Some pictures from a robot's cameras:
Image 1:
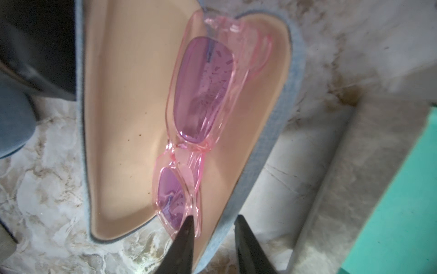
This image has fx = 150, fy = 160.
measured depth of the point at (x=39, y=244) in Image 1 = 20.4cm
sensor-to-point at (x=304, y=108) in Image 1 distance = 10.8cm
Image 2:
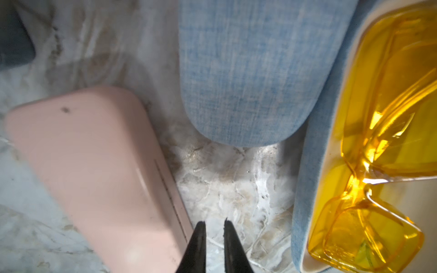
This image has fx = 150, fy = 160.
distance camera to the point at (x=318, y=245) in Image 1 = 7.8cm
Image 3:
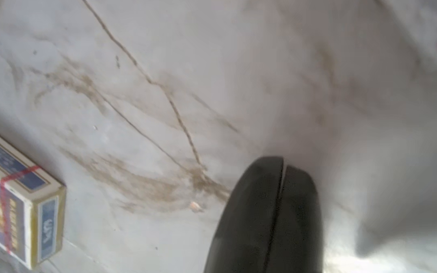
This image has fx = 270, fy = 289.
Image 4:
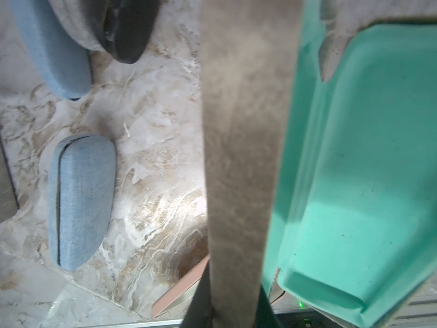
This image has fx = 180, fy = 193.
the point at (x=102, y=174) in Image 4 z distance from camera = 22.2cm
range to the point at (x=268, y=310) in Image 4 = 6.2cm
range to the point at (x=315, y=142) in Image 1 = 11.7cm
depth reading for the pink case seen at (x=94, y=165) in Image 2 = 8.4cm
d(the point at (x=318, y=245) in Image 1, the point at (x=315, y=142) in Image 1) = 6.5cm
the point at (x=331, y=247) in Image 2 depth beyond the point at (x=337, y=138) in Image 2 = 3.0cm
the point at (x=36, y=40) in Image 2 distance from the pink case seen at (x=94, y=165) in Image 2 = 7.7cm
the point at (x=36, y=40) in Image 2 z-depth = 8.9cm
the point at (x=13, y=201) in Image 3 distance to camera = 16.3cm
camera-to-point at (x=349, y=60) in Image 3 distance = 8.0cm
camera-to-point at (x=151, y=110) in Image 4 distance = 23.0cm
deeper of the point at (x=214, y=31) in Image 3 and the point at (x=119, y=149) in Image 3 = the point at (x=119, y=149) in Image 3
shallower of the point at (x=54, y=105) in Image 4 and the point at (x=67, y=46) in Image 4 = the point at (x=67, y=46) in Image 4
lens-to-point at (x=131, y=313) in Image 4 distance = 32.6cm
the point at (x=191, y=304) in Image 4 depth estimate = 6.7cm
